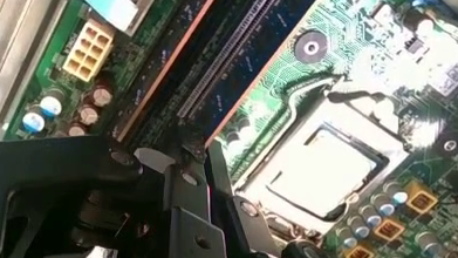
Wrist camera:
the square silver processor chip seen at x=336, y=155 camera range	7.3 inches.
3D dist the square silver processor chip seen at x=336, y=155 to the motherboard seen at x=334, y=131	0.4 inches.
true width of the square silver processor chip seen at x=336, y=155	2.2 inches.
